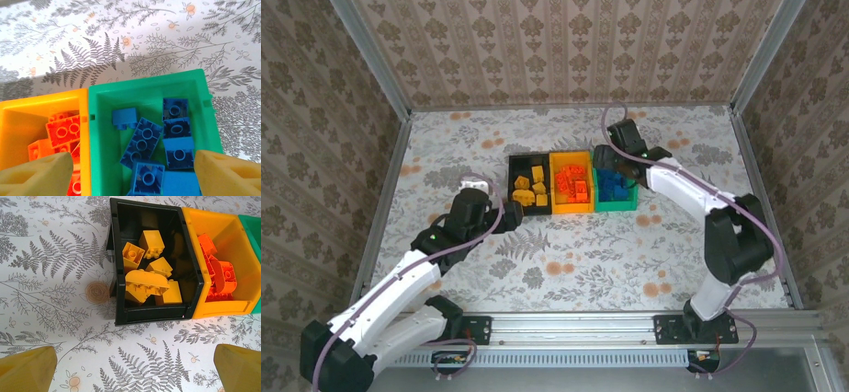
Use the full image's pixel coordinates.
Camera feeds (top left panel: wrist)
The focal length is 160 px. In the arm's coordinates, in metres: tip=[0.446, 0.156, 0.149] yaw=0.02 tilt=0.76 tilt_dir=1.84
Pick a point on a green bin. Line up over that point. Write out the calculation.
Green bin: at (146, 81)
Spot straight below the gripper: (152, 151)
Error right in the image ≈ 0.003 m
Error up in the image ≈ 0.069 m
Image right, in the arm's axes = (cos(yaw), sin(yaw)) = (cos(0.02), sin(0.02)) = (1.000, 0.020)
Image up, in the arm's axes = (-sin(yaw), cos(yaw)) = (-0.020, 1.000)
Move = error right × image right + error up × image up = 0.003 × (1.000, 0.020) + 0.069 × (-0.020, 1.000) = (0.002, 0.069) m
Goal = tip + move = (0.446, 0.156) + (0.002, 0.069) = (0.448, 0.225) m
Length of the move = √(0.002² + 0.069²) = 0.069 m
Lined up already (within 0.02 m)? 0.069 ≥ 0.02, so no
